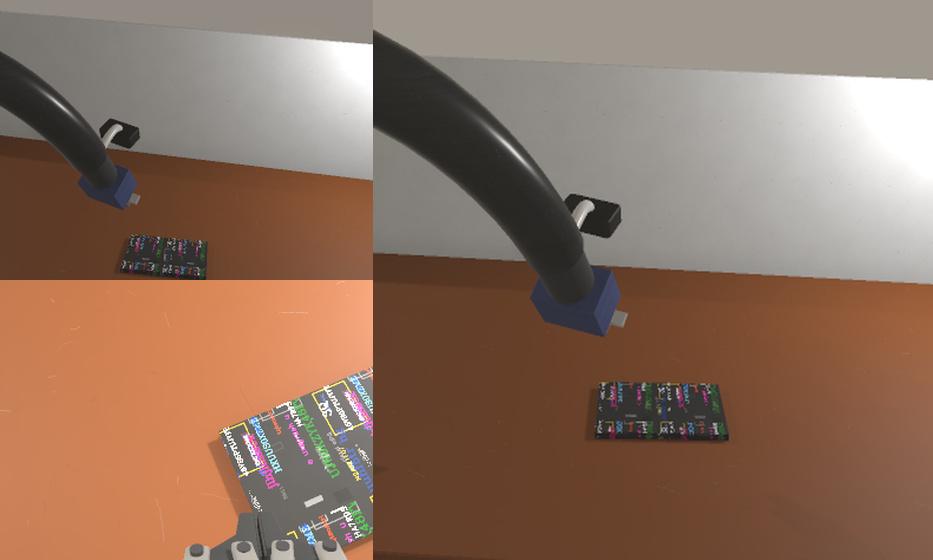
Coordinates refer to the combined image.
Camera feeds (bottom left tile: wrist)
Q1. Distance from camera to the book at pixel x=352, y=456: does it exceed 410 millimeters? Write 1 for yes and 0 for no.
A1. 0

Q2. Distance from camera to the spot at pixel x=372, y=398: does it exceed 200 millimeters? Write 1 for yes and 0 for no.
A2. 1

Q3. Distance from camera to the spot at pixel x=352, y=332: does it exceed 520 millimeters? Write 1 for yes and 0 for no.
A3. 0

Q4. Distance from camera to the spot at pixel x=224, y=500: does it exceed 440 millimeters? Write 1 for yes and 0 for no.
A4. 0

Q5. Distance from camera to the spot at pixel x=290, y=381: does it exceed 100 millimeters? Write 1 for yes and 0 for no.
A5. 1

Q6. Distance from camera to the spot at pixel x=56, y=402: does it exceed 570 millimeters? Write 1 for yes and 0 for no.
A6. 0

